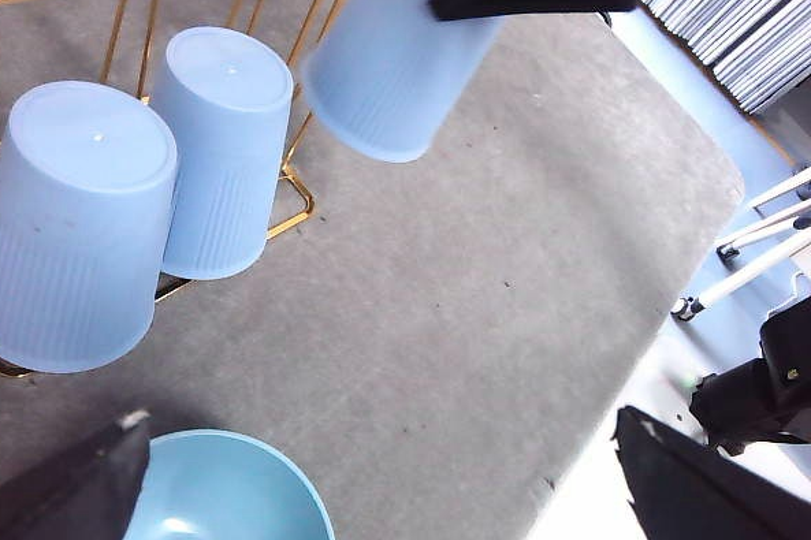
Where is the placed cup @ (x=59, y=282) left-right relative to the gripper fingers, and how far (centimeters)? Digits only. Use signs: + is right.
-12.6

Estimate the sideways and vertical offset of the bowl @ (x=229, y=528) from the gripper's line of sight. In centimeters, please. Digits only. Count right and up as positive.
-7.8, -15.3

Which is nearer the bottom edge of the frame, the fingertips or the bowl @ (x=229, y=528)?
the bowl @ (x=229, y=528)

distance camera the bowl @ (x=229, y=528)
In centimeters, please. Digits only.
30.9

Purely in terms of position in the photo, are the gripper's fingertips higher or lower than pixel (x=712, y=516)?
higher

